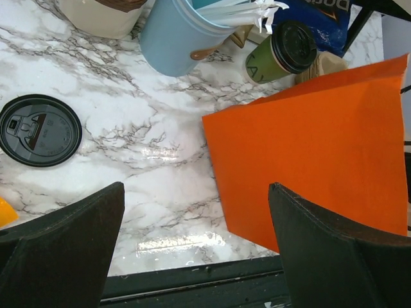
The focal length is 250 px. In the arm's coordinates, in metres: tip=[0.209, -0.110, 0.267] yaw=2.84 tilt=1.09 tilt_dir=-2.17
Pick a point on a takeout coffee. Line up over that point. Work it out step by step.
Takeout coffee: at (282, 55)
Where the gripper would land: (119, 190)
Error right in the image ≈ 0.219 m
Error up in the image ≈ 0.215 m
Image right, in the arm's axes = (cos(yaw), sin(yaw)) = (cos(2.84), sin(2.84)) = (-0.955, 0.297)
Image up, in the arm's axes = (-sin(yaw), cos(yaw)) = (-0.297, -0.955)
Move = error right · image right + error up · image up = 0.219 · (-0.955, 0.297) + 0.215 · (-0.297, -0.955) = (-0.273, -0.140) m
New position = tip + move = (0.209, -0.110) + (-0.273, -0.140) = (-0.064, -0.250) m
Distance to move = √((-0.273)² + (-0.140)²) = 0.307 m
Lined up before the move (within 0.02 m)? 0.307 ≥ 0.02, so no
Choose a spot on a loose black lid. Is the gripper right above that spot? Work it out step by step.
Loose black lid: at (40, 130)
Where the gripper would land: (119, 190)
Error right in the image ≈ -0.104 m
Error up in the image ≈ 0.079 m
Image right, in the arm's axes = (cos(yaw), sin(yaw)) = (cos(2.84), sin(2.84)) = (-0.955, 0.297)
Image up, in the arm's axes = (-sin(yaw), cos(yaw)) = (-0.297, -0.955)
Move = error right · image right + error up · image up = -0.104 · (-0.955, 0.297) + 0.079 · (-0.297, -0.955) = (0.076, -0.106) m
New position = tip + move = (0.209, -0.110) + (0.076, -0.106) = (0.285, -0.216) m
Distance to move = √(0.076² + (-0.106)²) = 0.130 m
Lined up (within 0.02 m)? 0.130 ≥ 0.02, so no
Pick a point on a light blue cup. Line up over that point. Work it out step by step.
Light blue cup: at (183, 32)
Where the gripper would land: (119, 190)
Error right in the image ≈ 0.047 m
Error up in the image ≈ 0.198 m
Image right, in the arm's axes = (cos(yaw), sin(yaw)) = (cos(2.84), sin(2.84)) = (-0.955, 0.297)
Image up, in the arm's axes = (-sin(yaw), cos(yaw)) = (-0.297, -0.955)
Move = error right · image right + error up · image up = 0.047 · (-0.955, 0.297) + 0.198 · (-0.297, -0.955) = (-0.104, -0.175) m
New position = tip + move = (0.209, -0.110) + (-0.104, -0.175) = (0.105, -0.285) m
Distance to move = √((-0.104)² + (-0.175)²) = 0.204 m
Lined up before the move (within 0.02 m)? 0.204 ≥ 0.02, so no
